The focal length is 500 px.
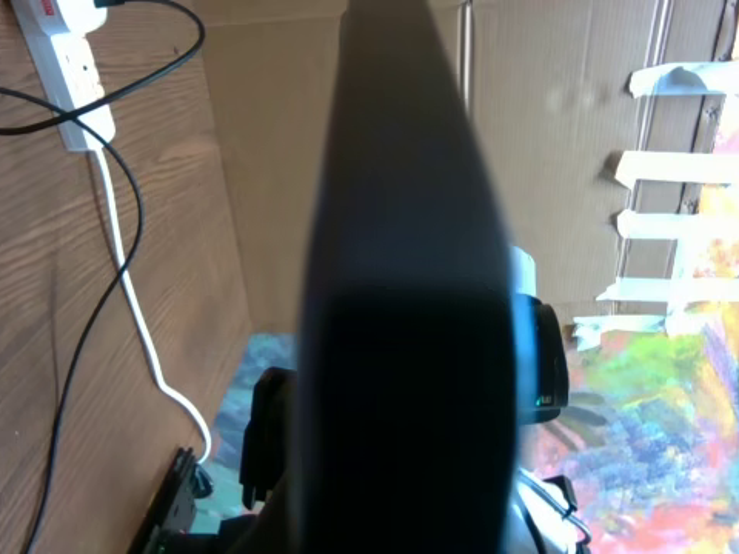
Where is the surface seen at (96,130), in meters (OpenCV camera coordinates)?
(-0.264, -0.142, 0.469)

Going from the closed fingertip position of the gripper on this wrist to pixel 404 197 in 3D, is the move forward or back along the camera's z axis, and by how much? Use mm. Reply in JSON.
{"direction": "back", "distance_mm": 41}

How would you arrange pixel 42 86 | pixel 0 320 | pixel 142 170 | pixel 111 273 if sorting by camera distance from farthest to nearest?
pixel 142 170
pixel 111 273
pixel 42 86
pixel 0 320

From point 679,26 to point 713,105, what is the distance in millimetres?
147

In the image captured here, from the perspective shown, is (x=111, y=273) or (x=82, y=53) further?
(x=111, y=273)

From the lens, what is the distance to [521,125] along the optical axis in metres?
0.86

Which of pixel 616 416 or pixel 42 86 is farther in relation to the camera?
pixel 616 416

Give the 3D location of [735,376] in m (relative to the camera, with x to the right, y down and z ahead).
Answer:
(0.774, 0.210, 1.084)

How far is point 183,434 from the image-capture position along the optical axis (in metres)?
0.69

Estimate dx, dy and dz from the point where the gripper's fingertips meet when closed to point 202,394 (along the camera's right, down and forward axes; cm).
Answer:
(-25.1, 14.6, 65.9)

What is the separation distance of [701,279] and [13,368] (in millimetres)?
1107

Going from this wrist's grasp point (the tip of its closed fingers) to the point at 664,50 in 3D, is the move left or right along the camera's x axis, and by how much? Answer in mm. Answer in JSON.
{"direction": "right", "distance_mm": 476}

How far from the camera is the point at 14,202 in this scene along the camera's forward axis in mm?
389

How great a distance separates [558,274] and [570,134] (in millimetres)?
268

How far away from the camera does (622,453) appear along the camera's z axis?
118.4cm

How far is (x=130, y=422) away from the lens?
546 mm

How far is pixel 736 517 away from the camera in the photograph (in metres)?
1.26

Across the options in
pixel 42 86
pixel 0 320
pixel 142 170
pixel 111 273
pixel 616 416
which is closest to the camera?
pixel 0 320

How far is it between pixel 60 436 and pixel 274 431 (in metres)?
0.34

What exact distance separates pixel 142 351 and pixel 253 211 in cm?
42.2

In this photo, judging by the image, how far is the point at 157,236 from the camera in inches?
25.04

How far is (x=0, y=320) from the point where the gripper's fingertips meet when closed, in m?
0.39

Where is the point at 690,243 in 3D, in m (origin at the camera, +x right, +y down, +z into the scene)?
(0.601, -0.062, 0.957)

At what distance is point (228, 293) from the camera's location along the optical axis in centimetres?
90.2

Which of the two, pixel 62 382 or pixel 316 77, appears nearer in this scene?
pixel 62 382

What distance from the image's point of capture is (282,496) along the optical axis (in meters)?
0.07

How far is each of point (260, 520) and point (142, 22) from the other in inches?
28.18
